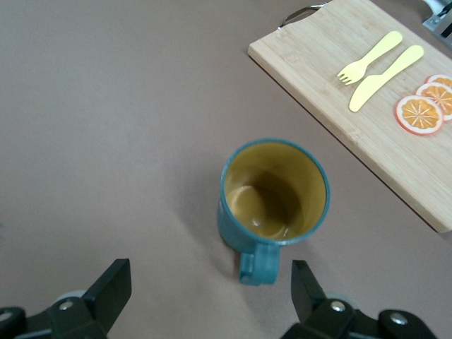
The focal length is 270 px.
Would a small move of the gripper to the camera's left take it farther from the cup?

Yes

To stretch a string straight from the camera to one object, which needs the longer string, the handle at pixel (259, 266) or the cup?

The cup

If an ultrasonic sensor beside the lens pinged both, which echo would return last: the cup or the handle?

The cup

